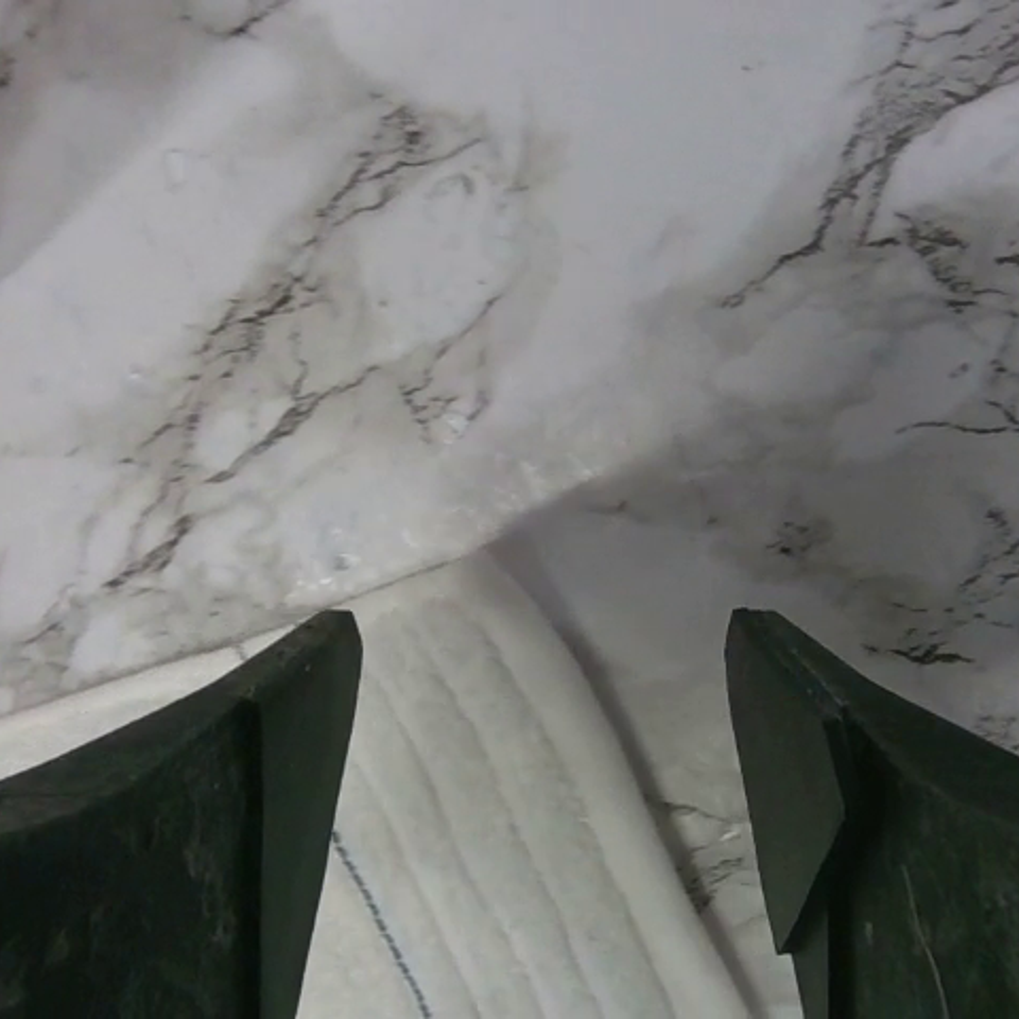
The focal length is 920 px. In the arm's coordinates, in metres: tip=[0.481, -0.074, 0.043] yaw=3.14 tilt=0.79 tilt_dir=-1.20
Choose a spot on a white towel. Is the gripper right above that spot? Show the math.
White towel: pixel (508, 911)
Spot straight below the gripper: (592, 595)
Offset right in the picture ≈ -0.020 m
Offset up in the picture ≈ -0.070 m
Picture right, in the arm's axes = (cos(yaw), sin(yaw)) = (cos(3.14), sin(3.14)) = (-1.000, 0.002)
Picture up, in the arm's axes = (-sin(yaw), cos(yaw)) = (-0.002, -1.000)
Move = offset right * picture right + offset up * picture up = -0.020 * (-1.000, 0.002) + (-0.070) * (-0.002, -1.000) = (0.020, 0.070) m
Target = tip + move = (0.481, -0.074) + (0.020, 0.070) = (0.501, -0.004) m
Distance to move = sqrt(0.020^2 + 0.070^2) = 0.073 m
Lined up (within 0.02 m)? 0.073 >= 0.02, so no
